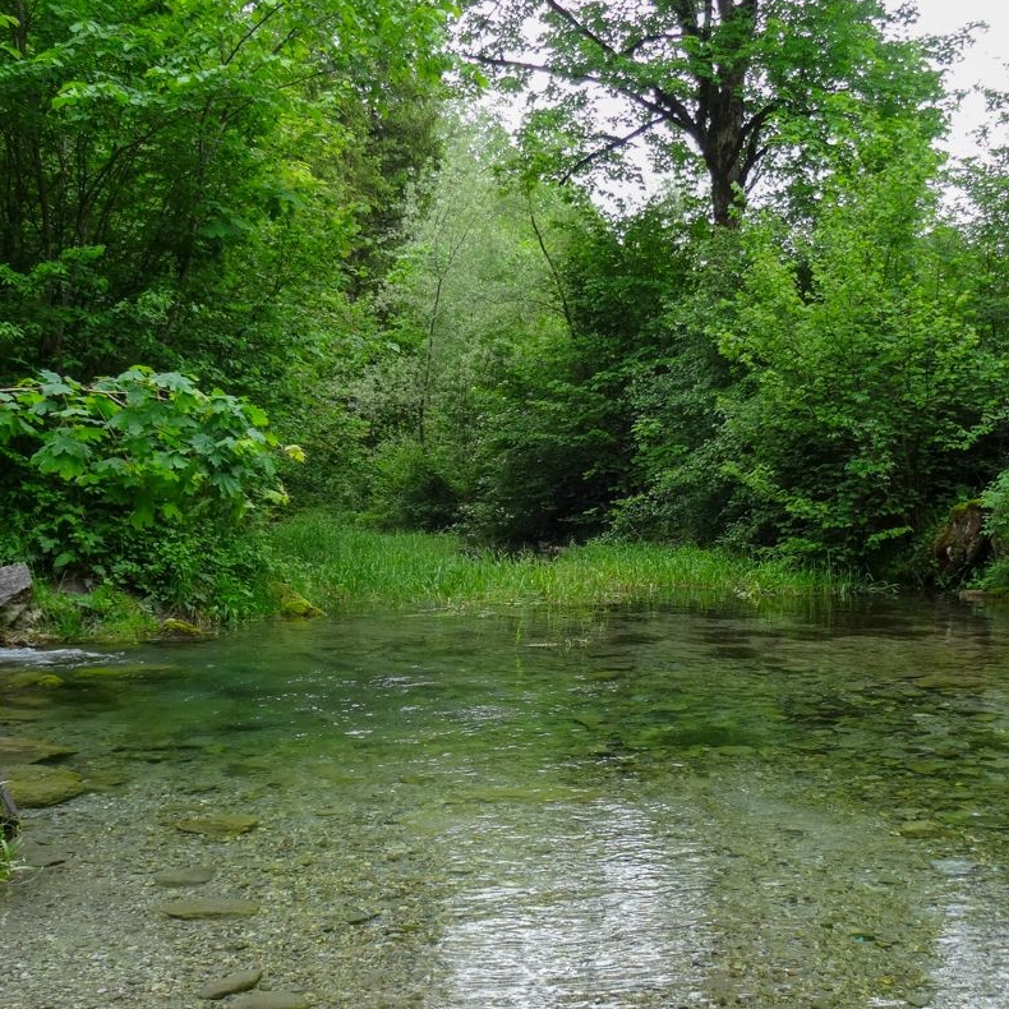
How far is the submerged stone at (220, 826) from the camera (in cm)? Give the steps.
Opposite edges: (172, 826), (258, 826)
Actual size ≈ 39.1 cm
Size in the image = 258 − 172 = 86 px
Focal length ≈ 1020 px
Distance = focal length × actual size ÷ size in the image = 1020 × 39.1 ÷ 86 = 463.7 cm
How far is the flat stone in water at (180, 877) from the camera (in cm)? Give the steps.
Opposite edges: (153, 880), (215, 873)
Actual size ≈ 24.4 cm
Size in the image = √((215 − 153)² + (880 − 873)²) = 62 px
Distance = focal length × actual size ÷ size in the image = 1020 × 24.4 ÷ 62 = 401.4 cm
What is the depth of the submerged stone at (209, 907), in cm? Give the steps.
Opposite edges: (159, 909), (258, 907)
Actual size ≈ 35.9 cm
Size in the image = √((258 − 159)² + (909 − 907)²) = 99 px
Distance = focal length × actual size ÷ size in the image = 1020 × 35.9 ÷ 99 = 369.9 cm
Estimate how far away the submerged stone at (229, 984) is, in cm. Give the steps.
Opposite edges: (197, 995), (262, 975)
Actual size ≈ 20.7 cm
Size in the image = √((262 − 197)² + (995 − 975)²) = 68 px
Distance = focal length × actual size ÷ size in the image = 1020 × 20.7 ÷ 68 = 310.5 cm
